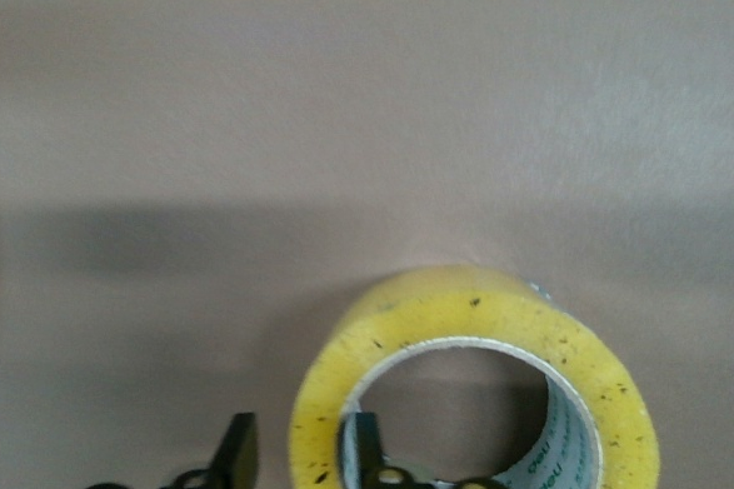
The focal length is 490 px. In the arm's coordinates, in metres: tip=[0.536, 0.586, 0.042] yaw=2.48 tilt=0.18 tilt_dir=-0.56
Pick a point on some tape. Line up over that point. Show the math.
Tape: at (588, 474)
Going straight down, the gripper lands at: (304, 437)
Error right in the image ≈ 0.091 m
Error up in the image ≈ -0.008 m
Image right, in the arm's axes = (cos(yaw), sin(yaw)) = (cos(2.48), sin(2.48)) = (-0.789, 0.614)
Image up, in the arm's axes = (-sin(yaw), cos(yaw)) = (-0.614, -0.789)
Move = error right * image right + error up * image up = 0.091 * (-0.789, 0.614) + (-0.008) * (-0.614, -0.789) = (-0.067, 0.062) m
Target = tip + move = (0.536, 0.586) + (-0.067, 0.062) = (0.469, 0.648) m
Length of the move = sqrt((-0.067)^2 + 0.062^2) = 0.091 m
Lined up before moving (within 0.02 m)? 0.091 >= 0.02, so no
